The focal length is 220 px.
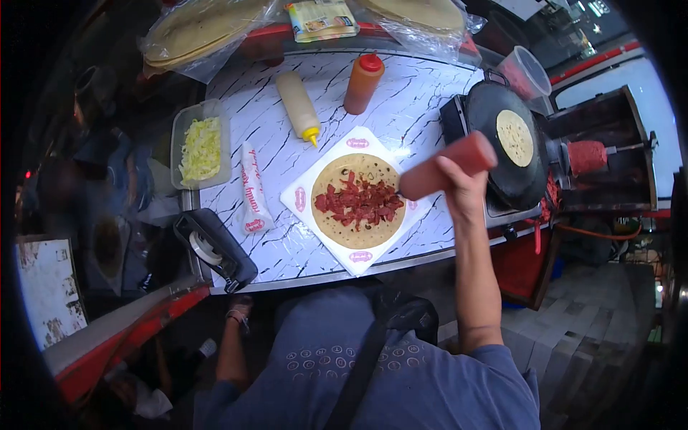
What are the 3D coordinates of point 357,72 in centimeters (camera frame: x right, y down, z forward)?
(0.9, -28.5, 34.5)

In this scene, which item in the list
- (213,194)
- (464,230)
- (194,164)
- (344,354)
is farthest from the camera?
(213,194)

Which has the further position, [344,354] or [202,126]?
[202,126]

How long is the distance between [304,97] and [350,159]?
185 mm

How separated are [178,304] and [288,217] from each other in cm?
31.2

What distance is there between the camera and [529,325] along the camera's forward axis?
1182 mm

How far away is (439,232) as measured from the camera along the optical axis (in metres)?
0.55

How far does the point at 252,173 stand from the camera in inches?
17.07

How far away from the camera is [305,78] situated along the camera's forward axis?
47.6cm

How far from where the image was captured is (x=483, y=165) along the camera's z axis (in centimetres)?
26.9

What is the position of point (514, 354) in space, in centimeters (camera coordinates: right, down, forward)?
(130.4, 105.1, 116.3)

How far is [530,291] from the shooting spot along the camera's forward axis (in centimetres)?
73.9

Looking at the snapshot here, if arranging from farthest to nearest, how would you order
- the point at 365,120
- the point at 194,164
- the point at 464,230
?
1. the point at 365,120
2. the point at 194,164
3. the point at 464,230

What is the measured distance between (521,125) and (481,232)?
0.40m

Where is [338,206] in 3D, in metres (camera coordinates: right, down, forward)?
(-0.030, -0.038, 0.488)

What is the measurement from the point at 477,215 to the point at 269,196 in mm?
423

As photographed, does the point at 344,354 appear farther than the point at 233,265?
No

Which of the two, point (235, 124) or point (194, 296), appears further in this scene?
point (235, 124)

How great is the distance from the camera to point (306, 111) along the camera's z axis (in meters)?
0.43

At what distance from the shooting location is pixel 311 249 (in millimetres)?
490

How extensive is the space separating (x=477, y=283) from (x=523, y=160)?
36.4 centimetres

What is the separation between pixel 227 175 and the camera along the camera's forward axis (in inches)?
17.80

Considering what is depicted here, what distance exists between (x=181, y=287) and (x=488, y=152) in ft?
2.00
